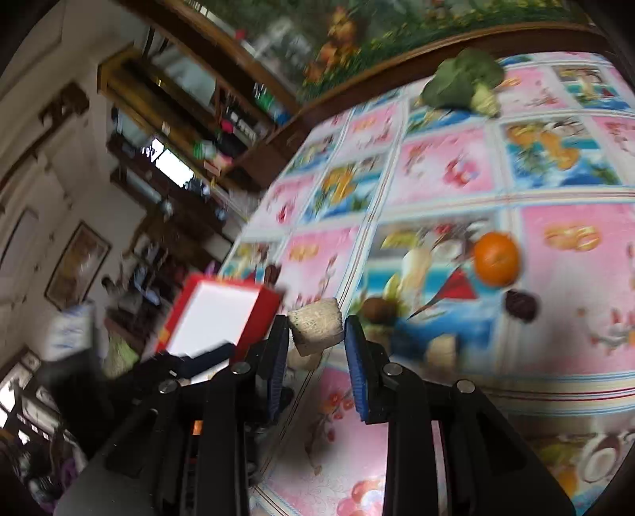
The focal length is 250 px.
**Question:** Suppose someone rolled the beige chunk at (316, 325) directly at the orange at (497, 255). Would it head toward the right or left of the photo?
**Answer:** Right

**Question:** In this photo, which way should my eyes move to go from the orange at (497, 255) to the beige chunk, right or left?
**Answer:** Left

